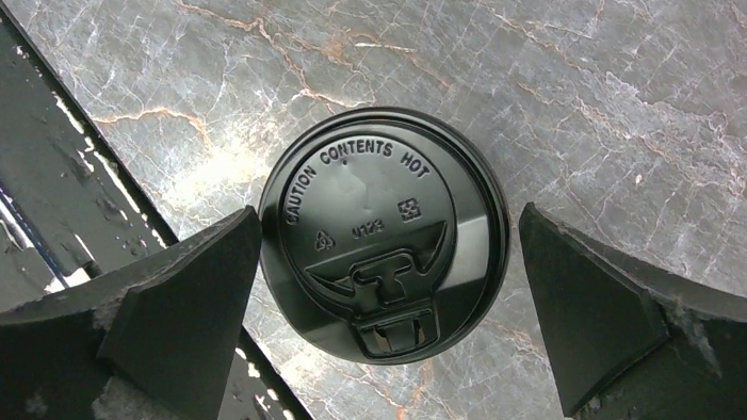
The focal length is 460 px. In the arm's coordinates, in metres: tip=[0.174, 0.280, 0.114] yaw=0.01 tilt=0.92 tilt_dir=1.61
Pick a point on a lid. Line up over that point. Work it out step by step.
Lid: pixel (385, 222)
Going straight down, the gripper lands at: (389, 217)
Error right in the image: about -0.002 m
Error up in the image: about -0.002 m
Image right, in the arm's axes = (cos(yaw), sin(yaw)) = (cos(0.01), sin(0.01)) = (1.000, 0.010)
Image up, in the arm's axes = (-sin(yaw), cos(yaw)) = (-0.010, 1.000)
Move = error right * image right + error up * image up = -0.002 * (1.000, 0.010) + (-0.002) * (-0.010, 1.000) = (-0.002, -0.002) m
Goal = tip + move = (0.174, 0.280) + (-0.002, -0.002) = (0.172, 0.278) m
Distance to move = sqrt((-0.002)^2 + (-0.002)^2) = 0.003 m
Lined up already (within 0.02 m)? 0.003 < 0.02, so yes
